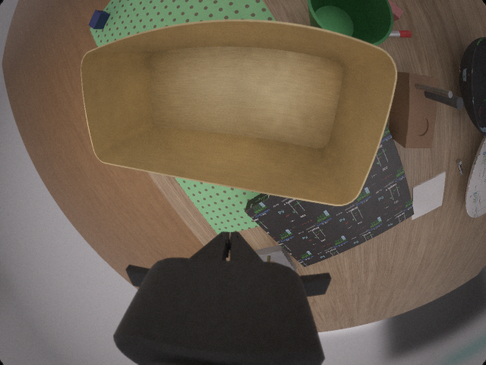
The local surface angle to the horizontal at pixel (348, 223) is 0°.
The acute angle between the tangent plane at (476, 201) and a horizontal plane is 19°.
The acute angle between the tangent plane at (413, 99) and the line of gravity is 88°.
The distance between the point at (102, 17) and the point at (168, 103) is 0.228 m.
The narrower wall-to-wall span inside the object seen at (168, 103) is 0.126 m.
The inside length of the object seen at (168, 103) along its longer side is 0.278 m.
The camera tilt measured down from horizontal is 56°.
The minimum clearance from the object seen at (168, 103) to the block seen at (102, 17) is 0.148 m.
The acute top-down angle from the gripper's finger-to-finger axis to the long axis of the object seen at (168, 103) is 4°.
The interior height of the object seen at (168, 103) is 0.128 m.
